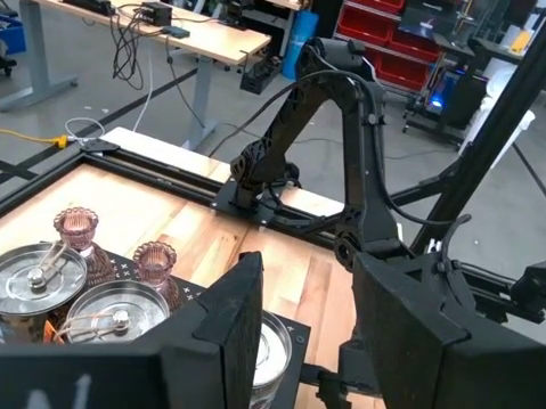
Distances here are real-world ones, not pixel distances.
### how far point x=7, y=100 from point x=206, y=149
59.4 inches

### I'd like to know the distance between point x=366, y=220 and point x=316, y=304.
10.1 inches

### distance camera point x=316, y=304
24.9 inches

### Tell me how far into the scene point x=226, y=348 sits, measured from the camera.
2.4 inches

